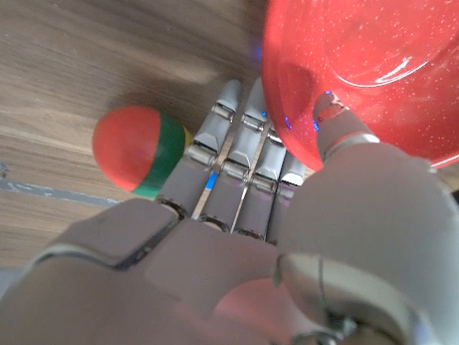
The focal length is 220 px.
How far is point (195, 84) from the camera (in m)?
0.15
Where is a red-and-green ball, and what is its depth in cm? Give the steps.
Location: (138, 147)
Opposite edges: (112, 180), (158, 112)
Size in the image = sqrt((158 - 112)^2 + (180 - 112)^2) = 82 px
Actual size: about 4.9 cm
Depth = focal length * actual size / size in the image = 220 * 4.9 / 82 = 13.1 cm
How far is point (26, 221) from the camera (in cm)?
26.7
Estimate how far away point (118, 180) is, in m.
0.14
